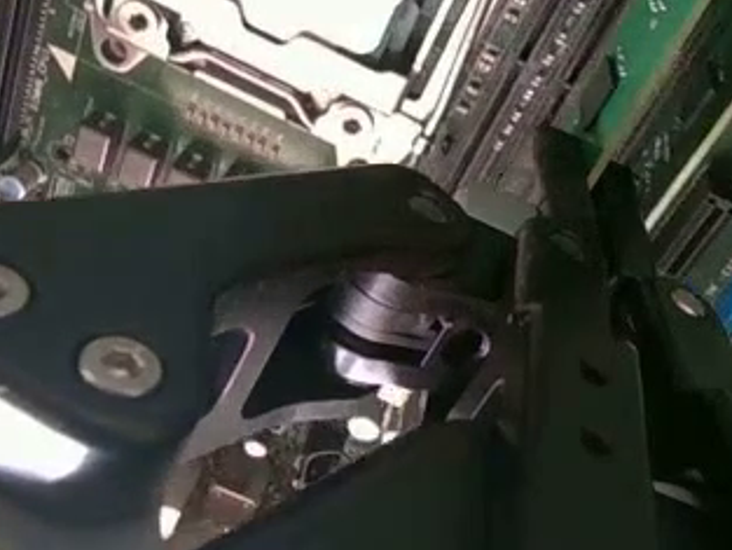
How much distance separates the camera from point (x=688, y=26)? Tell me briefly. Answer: Looking through the camera, point (x=688, y=26) is about 14.3 cm away.
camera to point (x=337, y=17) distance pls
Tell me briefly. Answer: The estimated depth of point (x=337, y=17) from the camera is 17.6 cm.
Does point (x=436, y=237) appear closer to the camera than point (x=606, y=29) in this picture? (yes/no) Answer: Yes
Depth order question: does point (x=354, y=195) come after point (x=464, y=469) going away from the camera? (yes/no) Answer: Yes
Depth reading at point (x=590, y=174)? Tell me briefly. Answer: Along the camera's viewing axis, point (x=590, y=174) is 15.0 cm out.
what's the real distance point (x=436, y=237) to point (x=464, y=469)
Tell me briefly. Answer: Going straight from point (x=436, y=237) to point (x=464, y=469) covers 3.8 cm.
